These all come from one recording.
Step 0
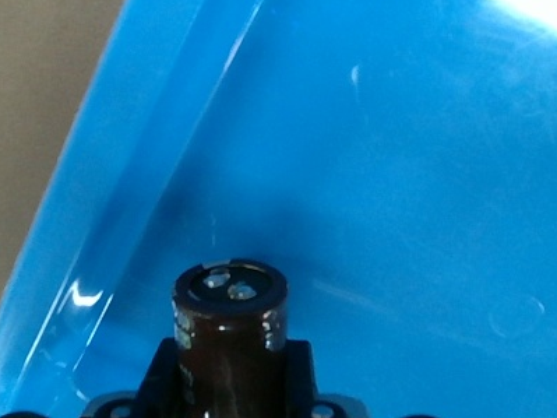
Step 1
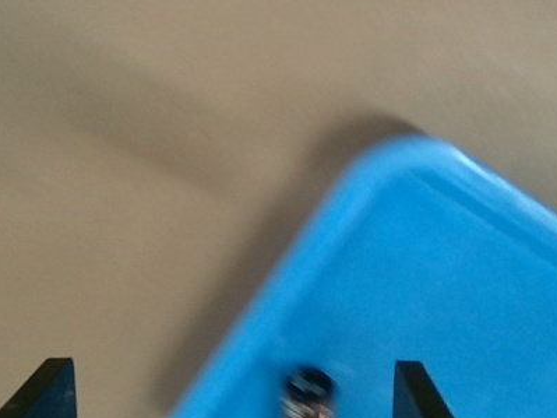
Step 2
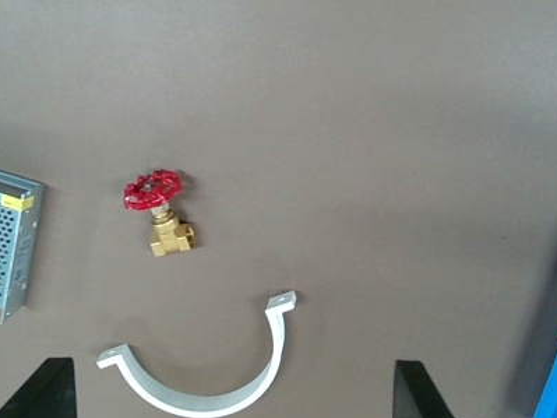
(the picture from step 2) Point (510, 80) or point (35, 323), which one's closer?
point (510, 80)
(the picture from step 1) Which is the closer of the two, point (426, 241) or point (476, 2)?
point (476, 2)
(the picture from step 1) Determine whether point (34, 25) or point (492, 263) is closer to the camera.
point (34, 25)
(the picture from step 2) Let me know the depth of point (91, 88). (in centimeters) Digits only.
46.8
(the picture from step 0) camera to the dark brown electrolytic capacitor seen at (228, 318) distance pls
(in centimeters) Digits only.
12.3
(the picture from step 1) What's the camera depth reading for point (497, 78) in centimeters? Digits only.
25.4
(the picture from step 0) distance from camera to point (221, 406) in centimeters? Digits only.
13.2
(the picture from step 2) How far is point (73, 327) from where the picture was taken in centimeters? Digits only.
53.3
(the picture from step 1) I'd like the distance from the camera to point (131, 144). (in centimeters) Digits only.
26.5
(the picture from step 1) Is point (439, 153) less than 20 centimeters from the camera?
No
